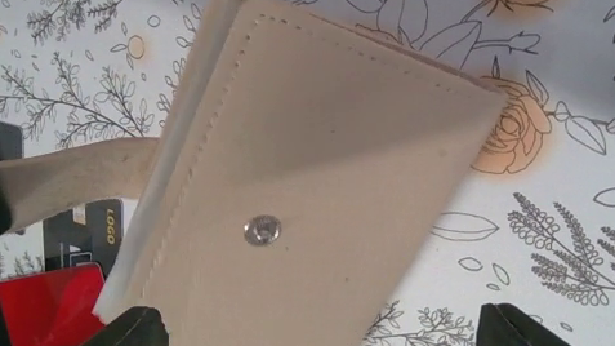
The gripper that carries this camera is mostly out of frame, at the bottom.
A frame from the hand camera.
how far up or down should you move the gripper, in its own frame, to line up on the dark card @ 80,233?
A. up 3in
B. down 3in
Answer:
B
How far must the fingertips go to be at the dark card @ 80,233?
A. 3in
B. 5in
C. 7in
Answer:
C
